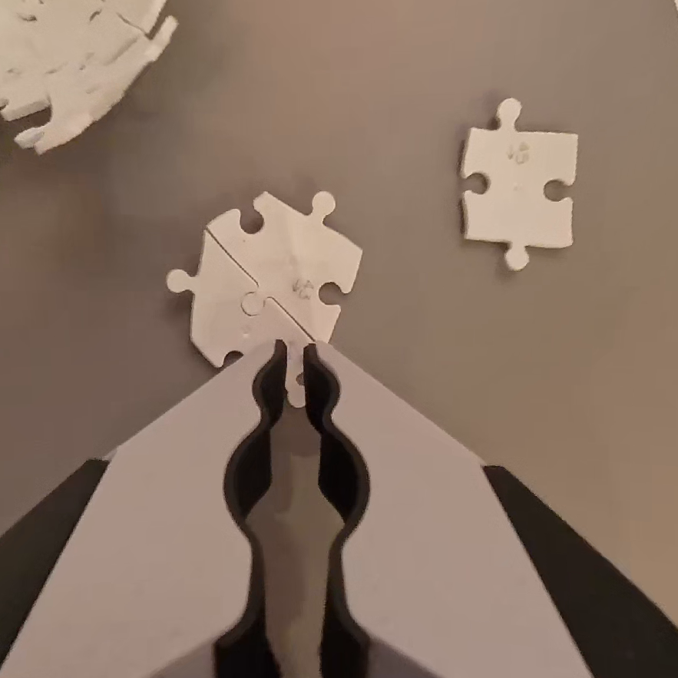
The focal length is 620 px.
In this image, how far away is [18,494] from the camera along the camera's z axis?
0.489ft

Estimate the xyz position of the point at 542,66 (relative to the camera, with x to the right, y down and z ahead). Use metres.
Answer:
(0.049, -0.065, 0.166)

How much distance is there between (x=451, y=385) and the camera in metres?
0.160

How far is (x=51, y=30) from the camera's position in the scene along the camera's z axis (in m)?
0.128

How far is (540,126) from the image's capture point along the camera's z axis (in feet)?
0.541

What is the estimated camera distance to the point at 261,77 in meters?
0.160

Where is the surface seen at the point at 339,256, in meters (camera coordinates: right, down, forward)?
(-0.001, -0.019, 0.158)

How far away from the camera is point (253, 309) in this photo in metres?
0.156

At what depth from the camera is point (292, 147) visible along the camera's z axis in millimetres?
160

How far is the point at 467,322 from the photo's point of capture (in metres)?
0.161

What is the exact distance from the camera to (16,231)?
0.153 m
